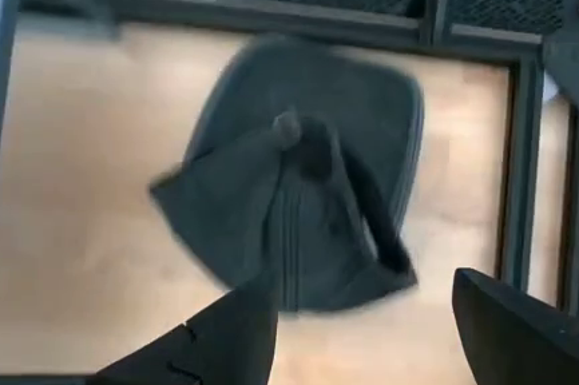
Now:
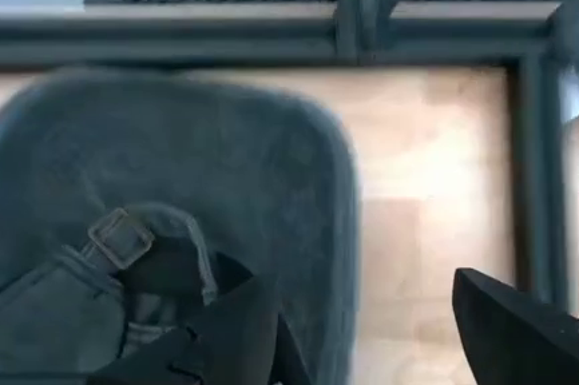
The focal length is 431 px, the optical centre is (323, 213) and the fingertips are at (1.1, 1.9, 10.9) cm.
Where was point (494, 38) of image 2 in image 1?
[507, 50]
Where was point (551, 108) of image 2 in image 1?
[533, 94]
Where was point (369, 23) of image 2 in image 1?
[438, 33]
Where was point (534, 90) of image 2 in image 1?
[525, 82]
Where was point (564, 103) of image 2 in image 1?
[541, 92]
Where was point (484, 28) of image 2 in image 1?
[501, 43]
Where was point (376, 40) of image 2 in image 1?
[441, 43]
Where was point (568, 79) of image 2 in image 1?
[543, 78]
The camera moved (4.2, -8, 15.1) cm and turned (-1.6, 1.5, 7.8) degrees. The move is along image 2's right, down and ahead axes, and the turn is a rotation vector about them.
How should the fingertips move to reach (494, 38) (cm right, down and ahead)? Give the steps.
Match in image 1: (507, 50)
Lens distortion: small, but the point shifts too little to triangulate reliably
Depth by eye ≈ 19.1 cm
Right of the camera = (x - centre x) * depth / focal length = (494 - 323) * 19.1 / 431 = 7.6 cm
Down from the camera = (y - centre y) * depth / focal length = (38 - 213) * 19.1 / 431 = -7.8 cm
From the fingertips = (right, down, depth) - fingertips = (7.6, -7.8, 19.1) - (1.1, 1.9, 10.9) = (6.5, -9.7, 8.2) cm
Is that point where the fingertips would close? no
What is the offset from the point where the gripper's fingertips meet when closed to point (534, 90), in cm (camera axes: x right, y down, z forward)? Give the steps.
Match in image 1: (525, 82)
Lens distortion: small
With the camera's turn undone = (525, 82) rotated by (1.6, -1.5, -7.8) degrees = (493, 45)
Disparity in y = 45 - 90 = -45 px
Pixels from centre = 45 - 213 = -168 px
Depth = (focal length * move down - pixels from centre * move ahead) / disparity = (431 * (-8) - (-168) * 15.1) / (-45) = (-3448 - (-2536.8)) / (-45) = -911.2 / (-45) = 20.2 cm
Right of the camera = (x - centre x) * depth / focal length = (534 - 323) * 20.2 / 431 = 9.9 cm
Down from the camera = (y - centre y) * depth / focal length = (90 - 213) * 20.2 / 431 = -5.8 cm
From the fingertips = (right, down, depth) - fingertips = (9.9, -5.8, 20.2) - (1.1, 1.9, 10.9) = (8.8, -7.7, 9.3) cm
Is that point where the fingertips would close? no
